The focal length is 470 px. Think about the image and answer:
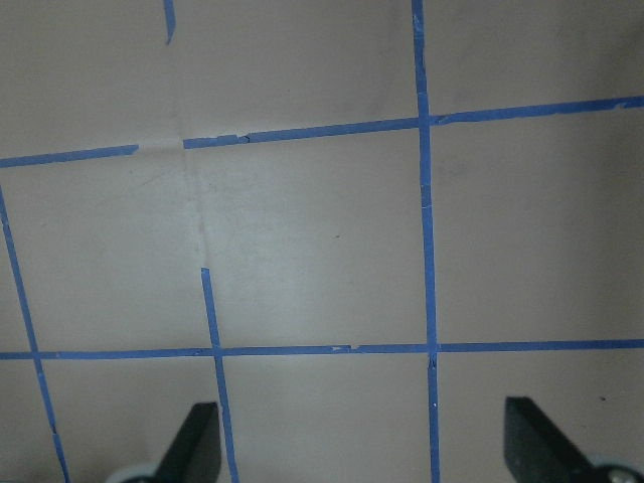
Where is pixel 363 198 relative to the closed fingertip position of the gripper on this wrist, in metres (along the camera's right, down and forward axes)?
(0.026, -0.101, 0.322)

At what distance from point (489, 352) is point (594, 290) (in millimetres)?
123

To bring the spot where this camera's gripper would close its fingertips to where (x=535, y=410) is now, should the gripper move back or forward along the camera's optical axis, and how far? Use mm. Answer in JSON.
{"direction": "back", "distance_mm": 26}

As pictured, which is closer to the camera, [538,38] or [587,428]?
[538,38]

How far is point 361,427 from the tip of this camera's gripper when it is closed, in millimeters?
416

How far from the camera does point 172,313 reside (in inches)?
21.35

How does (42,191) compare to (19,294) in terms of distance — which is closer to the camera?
(42,191)

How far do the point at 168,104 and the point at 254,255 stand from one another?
0.182 metres

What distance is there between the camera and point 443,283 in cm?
49.0

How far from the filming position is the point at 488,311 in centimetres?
49.0

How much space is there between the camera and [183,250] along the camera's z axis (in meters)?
0.522

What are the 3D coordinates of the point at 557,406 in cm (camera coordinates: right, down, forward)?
(25.0, 18.2, 50.3)

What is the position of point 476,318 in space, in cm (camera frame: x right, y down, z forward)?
(15.8, 8.5, 49.3)

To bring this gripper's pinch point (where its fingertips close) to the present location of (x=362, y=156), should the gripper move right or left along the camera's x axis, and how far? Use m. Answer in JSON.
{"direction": "right", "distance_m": 0.025}

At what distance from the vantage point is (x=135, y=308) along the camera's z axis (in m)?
0.548

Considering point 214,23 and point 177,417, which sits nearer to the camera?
point 214,23

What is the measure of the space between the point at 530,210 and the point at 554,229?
0.031 meters

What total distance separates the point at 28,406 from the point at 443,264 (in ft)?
1.829

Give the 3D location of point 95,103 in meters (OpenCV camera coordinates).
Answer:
(-0.250, -0.145, 0.498)

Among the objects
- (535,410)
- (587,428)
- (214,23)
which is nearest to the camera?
(535,410)

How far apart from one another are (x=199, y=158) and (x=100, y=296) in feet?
0.692

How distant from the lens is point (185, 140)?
1.619 feet

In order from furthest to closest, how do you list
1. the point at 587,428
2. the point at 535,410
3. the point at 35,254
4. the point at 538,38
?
the point at 35,254
the point at 587,428
the point at 538,38
the point at 535,410

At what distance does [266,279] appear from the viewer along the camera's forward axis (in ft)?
1.695

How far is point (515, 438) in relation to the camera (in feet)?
0.447

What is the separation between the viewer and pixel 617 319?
0.473m

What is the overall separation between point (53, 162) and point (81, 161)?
0.034m
